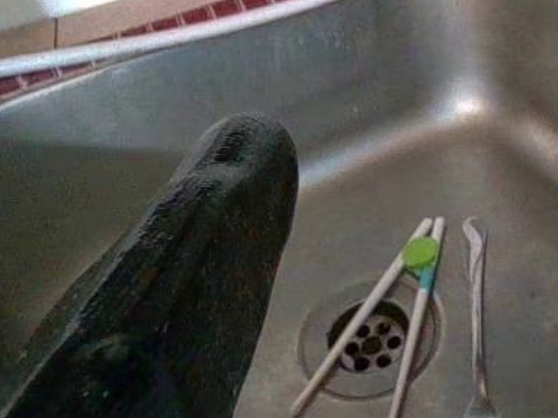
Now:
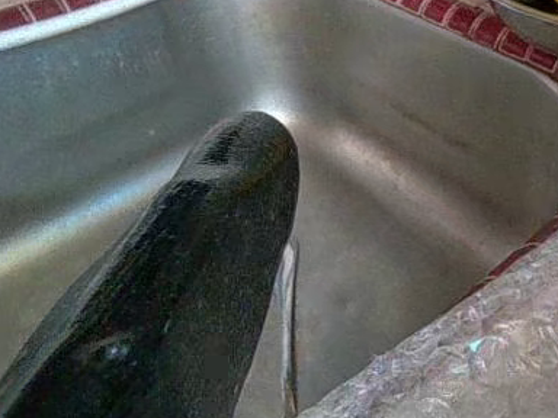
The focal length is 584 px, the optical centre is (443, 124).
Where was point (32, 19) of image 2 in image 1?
[271, 1]
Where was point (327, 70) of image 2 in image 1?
[524, 60]
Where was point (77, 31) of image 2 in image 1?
[305, 13]
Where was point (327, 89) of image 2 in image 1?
[522, 79]
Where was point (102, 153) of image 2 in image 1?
[314, 125]
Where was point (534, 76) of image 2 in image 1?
out of view
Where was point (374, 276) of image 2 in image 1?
out of view
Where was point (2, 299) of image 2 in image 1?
hidden
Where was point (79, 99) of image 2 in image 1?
[301, 74]
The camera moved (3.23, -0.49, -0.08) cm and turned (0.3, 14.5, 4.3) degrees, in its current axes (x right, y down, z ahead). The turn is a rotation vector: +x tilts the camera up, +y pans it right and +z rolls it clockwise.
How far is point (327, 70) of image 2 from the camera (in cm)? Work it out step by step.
Same point in image 1: (524, 60)
Lens distortion: small
Corrected for the turn = (524, 60) rotated by (-0.3, -14.5, -4.3) degrees = (371, 63)
Shift in x = 371 - 327 = 44 px
Pixels from centre = 371 - 443 = -72 px
Depth = (focal length * move right - pixels from centre * move ahead) / shift = (584 * 3.23 - (-72) * (-0.08)) / 44 = (1886.32 - 5.76) / 44 = 1880.56 / 44 = 42.7 cm
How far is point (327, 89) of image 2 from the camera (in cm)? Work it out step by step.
Same point in image 1: (522, 79)
Lens distortion: small
Corrected for the turn = (522, 79) rotated by (-0.3, -14.5, -4.3) degrees = (370, 82)
Shift in x = 370 - 327 = 43 px
Pixels from centre = 370 - 443 = -73 px
Depth = (focal length * move right - pixels from centre * move ahead) / shift = (584 * 3.23 - (-73) * (-0.08)) / 43 = (1886.32 - 5.84) / 43 = 1880.48 / 43 = 43.7 cm
